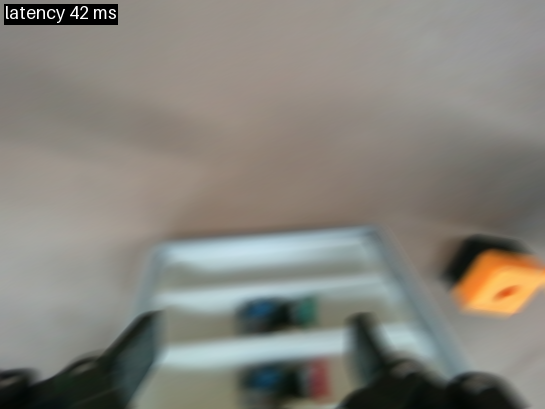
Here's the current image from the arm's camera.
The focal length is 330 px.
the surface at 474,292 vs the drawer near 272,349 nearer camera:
the drawer near 272,349
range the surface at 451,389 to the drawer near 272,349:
211 millimeters
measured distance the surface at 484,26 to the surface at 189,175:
326 millimeters
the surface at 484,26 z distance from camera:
305 millimeters
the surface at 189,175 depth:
370 millimeters
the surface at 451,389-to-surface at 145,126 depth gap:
236 millimeters
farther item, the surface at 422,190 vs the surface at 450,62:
the surface at 422,190
